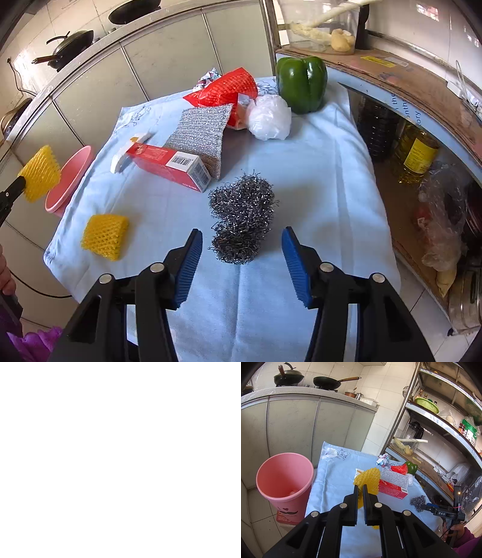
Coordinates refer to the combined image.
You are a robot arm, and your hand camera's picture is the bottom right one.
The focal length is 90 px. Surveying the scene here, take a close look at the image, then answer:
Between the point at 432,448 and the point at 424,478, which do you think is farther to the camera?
the point at 432,448

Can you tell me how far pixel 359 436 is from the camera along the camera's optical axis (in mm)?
1133

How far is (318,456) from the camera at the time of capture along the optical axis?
0.843m

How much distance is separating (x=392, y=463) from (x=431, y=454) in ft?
2.092

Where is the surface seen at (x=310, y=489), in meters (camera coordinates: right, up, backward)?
(-0.148, -0.073, -0.237)

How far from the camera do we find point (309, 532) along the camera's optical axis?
43mm

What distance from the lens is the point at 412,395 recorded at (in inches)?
25.86

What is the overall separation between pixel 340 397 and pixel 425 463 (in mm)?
928

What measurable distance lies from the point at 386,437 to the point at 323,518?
1.138m

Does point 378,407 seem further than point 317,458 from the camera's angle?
Yes

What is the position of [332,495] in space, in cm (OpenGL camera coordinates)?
(-7.8, -8.8, -24.1)

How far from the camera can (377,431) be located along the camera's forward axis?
3.704 ft

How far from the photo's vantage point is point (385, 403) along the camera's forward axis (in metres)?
0.938

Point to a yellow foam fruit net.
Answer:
[369, 481]

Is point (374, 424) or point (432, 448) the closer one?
point (432, 448)

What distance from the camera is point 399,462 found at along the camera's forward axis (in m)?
0.551

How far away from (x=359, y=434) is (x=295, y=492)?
3.161ft

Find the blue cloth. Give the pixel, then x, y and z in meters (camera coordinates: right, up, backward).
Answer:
(334, 479), at (-0.085, -0.051, -0.292)

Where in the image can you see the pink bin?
(285, 476)

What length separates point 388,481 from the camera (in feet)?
1.162
